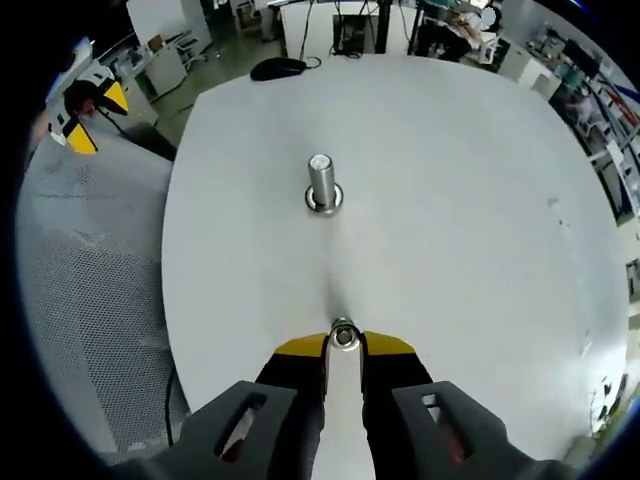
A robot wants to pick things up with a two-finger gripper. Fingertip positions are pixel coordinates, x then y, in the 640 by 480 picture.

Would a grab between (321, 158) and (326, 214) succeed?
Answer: Yes

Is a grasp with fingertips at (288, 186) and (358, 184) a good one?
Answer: Yes

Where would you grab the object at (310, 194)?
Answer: [[299, 188], [346, 182]]

